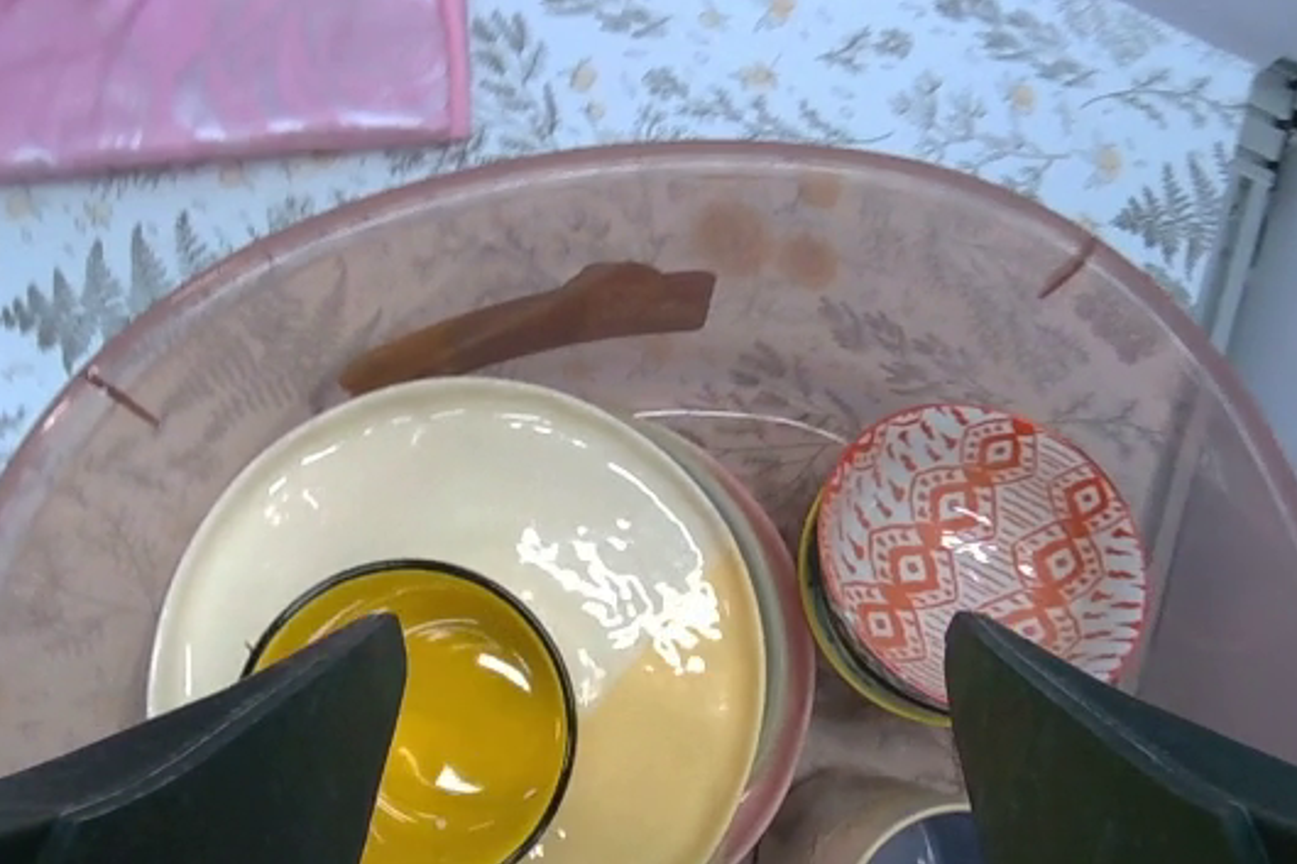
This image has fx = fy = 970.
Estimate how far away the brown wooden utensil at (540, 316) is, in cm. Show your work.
Actual size ≈ 12.7 cm
Endpoints: (364, 351), (715, 283)
Size in the image = √((715 - 364)² + (351 - 283)²) = 358 px
Depth = focal length × actual size / size in the image = 970 × 12.7 / 358 = 34.4 cm
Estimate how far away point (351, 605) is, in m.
0.26
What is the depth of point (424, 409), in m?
0.34
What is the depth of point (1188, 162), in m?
0.52
